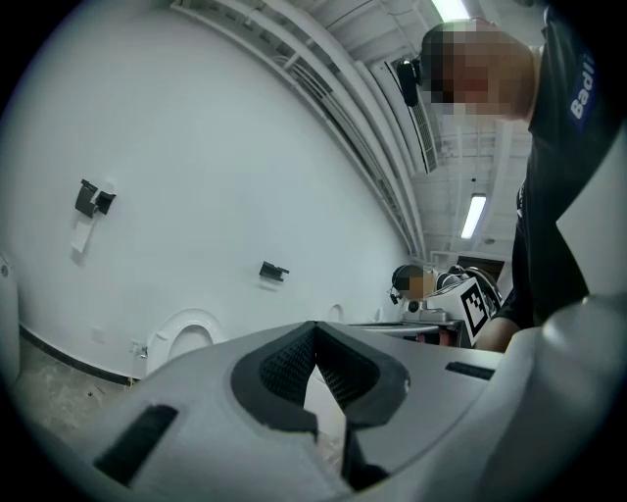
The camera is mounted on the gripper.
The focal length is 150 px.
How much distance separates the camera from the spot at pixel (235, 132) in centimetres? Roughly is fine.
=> about 74 cm
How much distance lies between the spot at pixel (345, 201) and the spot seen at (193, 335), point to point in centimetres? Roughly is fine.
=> about 166 cm
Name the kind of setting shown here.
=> An indoor room with toilet fixtures
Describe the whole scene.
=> A fisheye view shows a white-walled room with exposed pipes and bright lights along the ceiling. A person in a dark shirt leans in on the right, and another person is farther back near equipment with a black-and-white marker. A grey gripper with dark textured pads fills the foreground, and toilet fixtures line the wall.
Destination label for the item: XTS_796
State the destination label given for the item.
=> The destination label is XTS_796.
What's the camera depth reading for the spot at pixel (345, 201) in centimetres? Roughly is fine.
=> about 157 cm
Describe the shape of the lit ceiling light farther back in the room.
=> It is a long, narrow rectangle.
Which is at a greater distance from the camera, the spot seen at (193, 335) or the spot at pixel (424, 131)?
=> the spot at pixel (424, 131)
